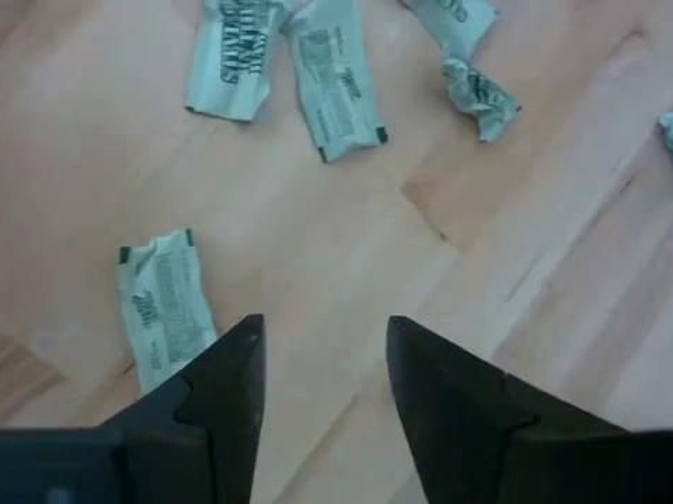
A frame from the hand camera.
Question: Determine if the end effector, advanced 3 cm along its pointing direction, would still be short of the green-and-white packet at (168, 324).
Answer: yes

Question: Should the TCP slide left or right to align with the green-and-white packet at (168, 324)?
Answer: left

